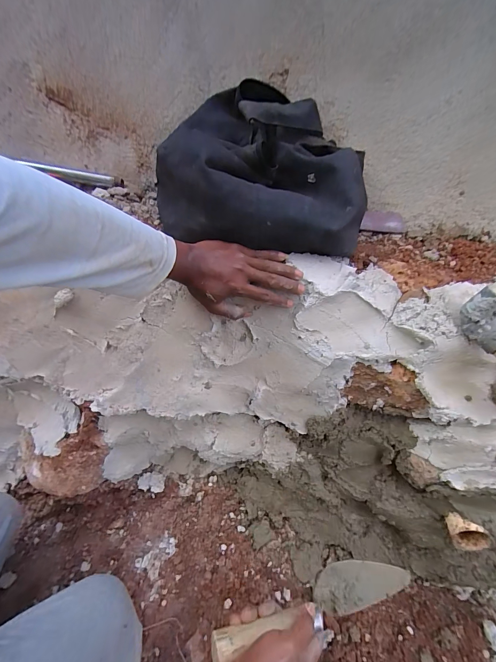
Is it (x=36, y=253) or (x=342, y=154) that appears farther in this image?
(x=342, y=154)

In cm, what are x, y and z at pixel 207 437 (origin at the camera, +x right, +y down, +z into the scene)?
(-8.4, 21.8, 62.1)

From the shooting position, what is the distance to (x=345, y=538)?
26.17 inches

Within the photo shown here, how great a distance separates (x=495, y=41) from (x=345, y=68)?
0.722 feet

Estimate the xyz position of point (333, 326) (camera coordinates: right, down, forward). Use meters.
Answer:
(0.132, -0.007, 0.468)

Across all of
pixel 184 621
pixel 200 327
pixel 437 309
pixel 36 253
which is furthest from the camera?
pixel 184 621

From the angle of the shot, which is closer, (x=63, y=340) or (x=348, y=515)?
(x=63, y=340)

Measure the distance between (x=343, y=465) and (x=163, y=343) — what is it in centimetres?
41.8

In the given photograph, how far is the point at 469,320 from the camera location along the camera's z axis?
395mm

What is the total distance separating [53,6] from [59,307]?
517 mm

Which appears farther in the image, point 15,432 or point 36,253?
point 15,432

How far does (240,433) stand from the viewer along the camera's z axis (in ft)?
2.018

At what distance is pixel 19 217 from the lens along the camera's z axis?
0.257 m

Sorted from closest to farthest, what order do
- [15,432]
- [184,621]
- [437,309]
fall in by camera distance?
[437,309] → [184,621] → [15,432]

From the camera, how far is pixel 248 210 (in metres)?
0.406

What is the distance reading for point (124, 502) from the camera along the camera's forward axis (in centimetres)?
70.2

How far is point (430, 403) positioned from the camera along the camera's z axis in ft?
1.478

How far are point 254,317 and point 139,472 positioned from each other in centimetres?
48.9

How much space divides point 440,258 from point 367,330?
0.181 metres

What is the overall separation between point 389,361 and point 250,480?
17.68 inches

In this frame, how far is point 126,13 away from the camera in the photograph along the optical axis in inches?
22.12

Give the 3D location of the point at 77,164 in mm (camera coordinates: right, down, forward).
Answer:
(-362, -354, 643)

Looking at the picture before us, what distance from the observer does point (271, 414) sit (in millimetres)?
563
